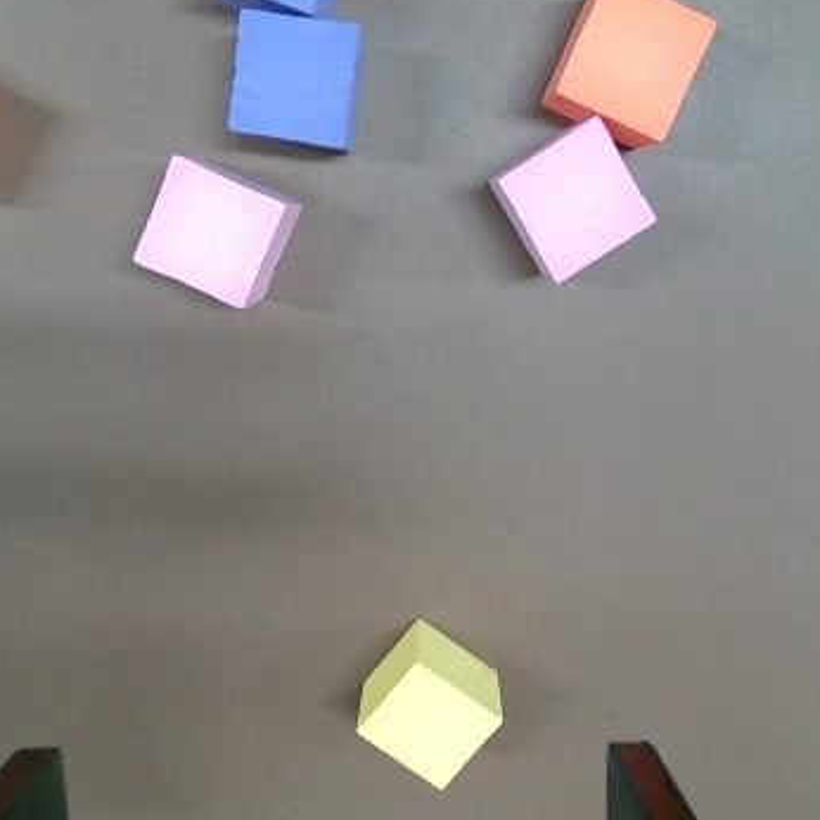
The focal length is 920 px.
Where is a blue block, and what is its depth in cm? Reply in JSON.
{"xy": [295, 88], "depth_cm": 45.2}
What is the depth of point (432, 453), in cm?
55.4
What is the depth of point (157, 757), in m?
0.61
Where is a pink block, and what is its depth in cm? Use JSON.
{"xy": [574, 207], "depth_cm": 45.9}
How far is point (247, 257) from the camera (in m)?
0.47
